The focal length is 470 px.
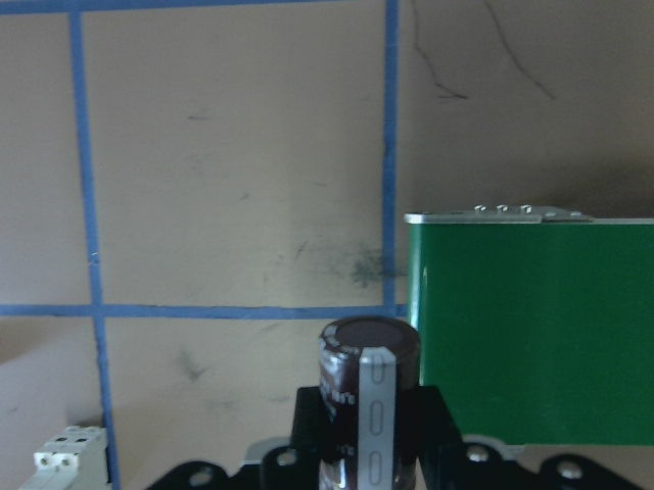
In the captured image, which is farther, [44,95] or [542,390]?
[44,95]

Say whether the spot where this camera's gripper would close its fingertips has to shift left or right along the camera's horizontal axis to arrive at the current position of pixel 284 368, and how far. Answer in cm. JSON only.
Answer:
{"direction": "left", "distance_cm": 5.1}

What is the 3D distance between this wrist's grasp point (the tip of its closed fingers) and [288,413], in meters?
0.26

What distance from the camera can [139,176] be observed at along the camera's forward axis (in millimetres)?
375

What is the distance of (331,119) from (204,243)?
14.1 centimetres

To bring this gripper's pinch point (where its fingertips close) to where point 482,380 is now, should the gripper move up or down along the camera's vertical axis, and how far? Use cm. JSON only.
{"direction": "down", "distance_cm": 3.2}

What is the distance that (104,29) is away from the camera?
1.177 feet

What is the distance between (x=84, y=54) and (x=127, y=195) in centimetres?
11.2

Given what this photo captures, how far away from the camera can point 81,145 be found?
0.37 metres

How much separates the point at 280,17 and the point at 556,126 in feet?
0.72

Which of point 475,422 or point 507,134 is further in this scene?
point 507,134

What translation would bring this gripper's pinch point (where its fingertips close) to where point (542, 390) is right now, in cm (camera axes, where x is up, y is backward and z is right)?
(-3.9, -15.4, 12.9)

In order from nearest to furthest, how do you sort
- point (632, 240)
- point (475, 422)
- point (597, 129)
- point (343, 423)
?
point (343, 423) < point (632, 240) < point (475, 422) < point (597, 129)

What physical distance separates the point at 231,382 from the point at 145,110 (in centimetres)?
23.1

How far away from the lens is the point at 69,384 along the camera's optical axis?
0.41m

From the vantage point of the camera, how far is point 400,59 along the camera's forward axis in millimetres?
351

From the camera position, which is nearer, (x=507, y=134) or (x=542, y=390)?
(x=542, y=390)

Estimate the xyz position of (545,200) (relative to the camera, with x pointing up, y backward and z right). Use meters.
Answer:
(0.033, -0.361, 0.163)

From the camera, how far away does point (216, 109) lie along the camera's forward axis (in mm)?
364

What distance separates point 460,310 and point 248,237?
173mm

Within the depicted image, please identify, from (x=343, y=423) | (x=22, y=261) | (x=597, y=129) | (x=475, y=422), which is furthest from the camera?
(x=22, y=261)

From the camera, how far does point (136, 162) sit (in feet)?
1.23

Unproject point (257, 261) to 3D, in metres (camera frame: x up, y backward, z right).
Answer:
(-0.014, -0.381, -0.060)

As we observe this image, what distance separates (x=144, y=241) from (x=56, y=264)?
3.10 inches

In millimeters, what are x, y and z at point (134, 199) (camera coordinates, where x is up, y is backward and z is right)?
(36, -378, -158)

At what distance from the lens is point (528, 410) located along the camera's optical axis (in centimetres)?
31.7

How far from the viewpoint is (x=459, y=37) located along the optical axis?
34.6 centimetres
